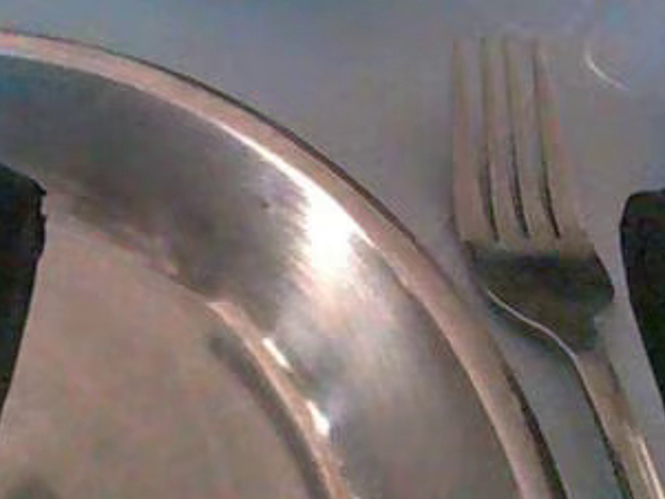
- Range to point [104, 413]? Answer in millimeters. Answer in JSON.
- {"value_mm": 121}
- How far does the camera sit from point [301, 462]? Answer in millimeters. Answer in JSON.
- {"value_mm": 122}
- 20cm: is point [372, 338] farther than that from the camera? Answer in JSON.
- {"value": false}
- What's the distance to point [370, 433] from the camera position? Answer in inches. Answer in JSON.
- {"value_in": 4.7}
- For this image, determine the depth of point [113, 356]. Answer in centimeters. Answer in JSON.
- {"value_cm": 12.5}
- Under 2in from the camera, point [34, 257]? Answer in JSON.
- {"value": false}
